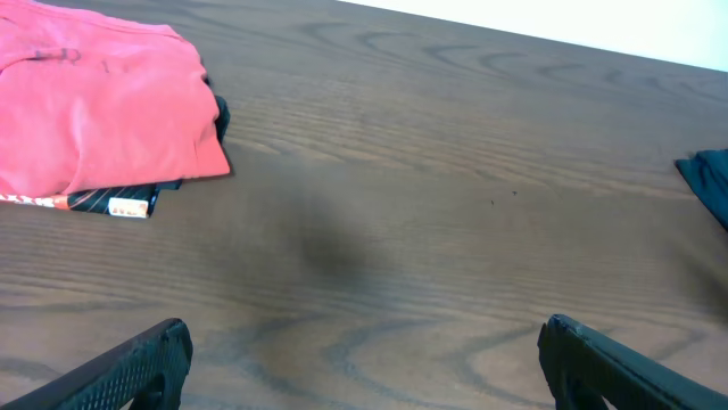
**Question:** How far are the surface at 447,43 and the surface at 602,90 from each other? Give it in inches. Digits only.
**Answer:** 10.8

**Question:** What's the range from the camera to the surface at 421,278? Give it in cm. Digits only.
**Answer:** 37.6

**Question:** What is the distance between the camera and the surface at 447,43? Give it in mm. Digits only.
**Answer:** 607

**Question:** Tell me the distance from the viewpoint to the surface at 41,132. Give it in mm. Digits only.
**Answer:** 299

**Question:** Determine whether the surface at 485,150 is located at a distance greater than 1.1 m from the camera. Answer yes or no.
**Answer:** no

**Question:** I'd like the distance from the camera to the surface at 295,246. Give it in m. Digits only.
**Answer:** 0.369

